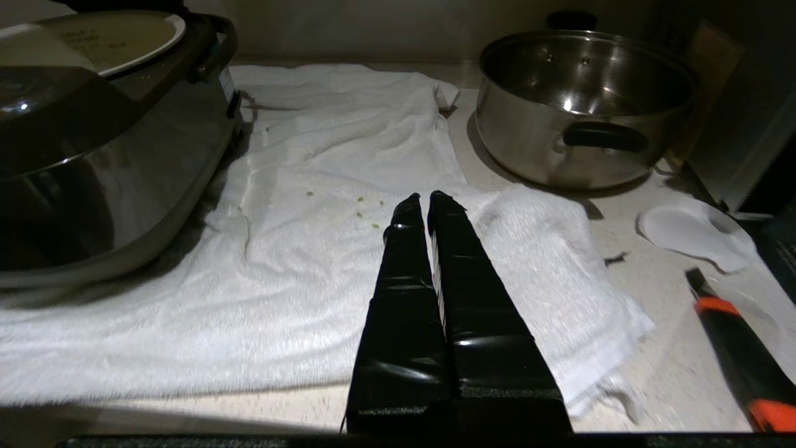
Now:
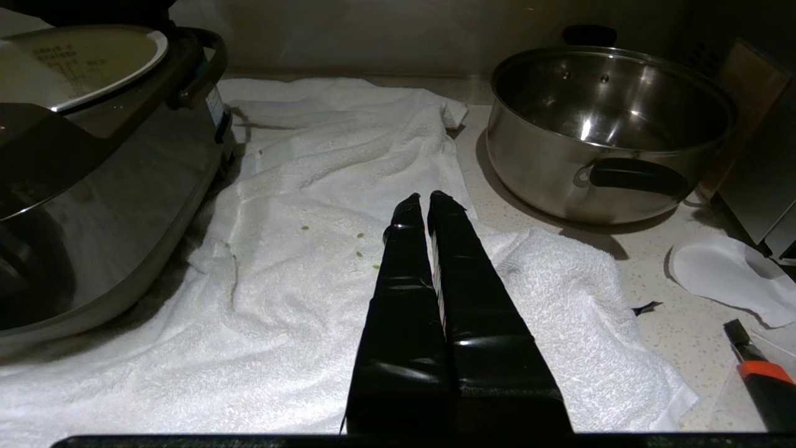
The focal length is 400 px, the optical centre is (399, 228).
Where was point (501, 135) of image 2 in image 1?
[488, 111]
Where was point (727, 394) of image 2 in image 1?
[682, 325]
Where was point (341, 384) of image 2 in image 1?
[345, 320]
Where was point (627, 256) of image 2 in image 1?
[602, 216]
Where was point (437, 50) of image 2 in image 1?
[430, 37]
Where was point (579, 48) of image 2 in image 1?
[561, 32]
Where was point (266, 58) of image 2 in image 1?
[270, 46]
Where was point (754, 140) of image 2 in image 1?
[715, 110]
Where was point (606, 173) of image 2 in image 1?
[577, 133]
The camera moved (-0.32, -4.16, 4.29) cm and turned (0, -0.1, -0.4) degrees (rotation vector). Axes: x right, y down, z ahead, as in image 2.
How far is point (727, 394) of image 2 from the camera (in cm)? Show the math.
Same point in image 1: (682, 325)
Lens distortion: small
Corrected for the turn = (682, 325) rotated by (0, 0.1, 0.4) degrees = (682, 327)
Disparity in y = 327 - 394 = -67 px
Pixels from centre = 327 - 228 = 99 px
Depth = (focal length * move down - pixels from centre * move ahead) / disparity = (400 * (-4.16) - 99 * 4.29) / (-67) = (-1664 - 424.71) / (-67) = -2088.71 / (-67) = 31.2 cm
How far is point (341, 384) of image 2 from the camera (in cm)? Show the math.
Same point in image 1: (345, 320)
Lens distortion: small
Corrected for the turn = (345, 320) rotated by (0, 0.1, 0.4) degrees = (345, 320)
Disparity in y = 320 - 384 = -64 px
Pixels from centre = 320 - 228 = 92 px
Depth = (focal length * move down - pixels from centre * move ahead) / disparity = (400 * (-4.16) - 92 * 4.29) / (-64) = (-1664 - 394.68) / (-64) = -2058.68 / (-64) = 32.2 cm
